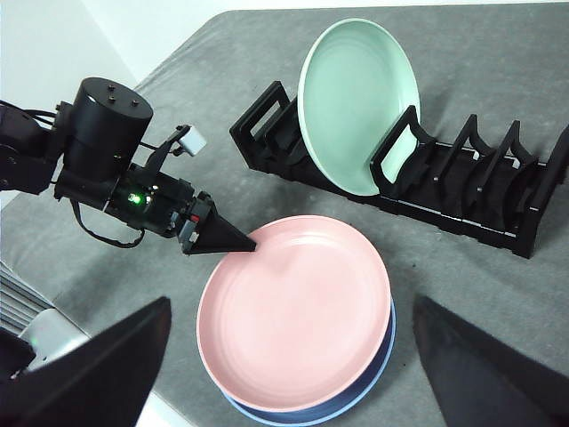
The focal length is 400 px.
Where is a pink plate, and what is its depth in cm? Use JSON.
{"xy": [293, 313], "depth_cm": 42.5}
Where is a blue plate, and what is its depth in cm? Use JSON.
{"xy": [334, 406], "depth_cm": 35.7}
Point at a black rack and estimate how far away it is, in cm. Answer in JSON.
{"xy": [481, 191], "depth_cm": 38.2}
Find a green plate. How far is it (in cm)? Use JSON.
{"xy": [356, 84], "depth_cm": 47.7}
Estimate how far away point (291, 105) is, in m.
0.571
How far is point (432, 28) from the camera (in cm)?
70.5
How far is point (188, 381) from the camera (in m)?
0.441
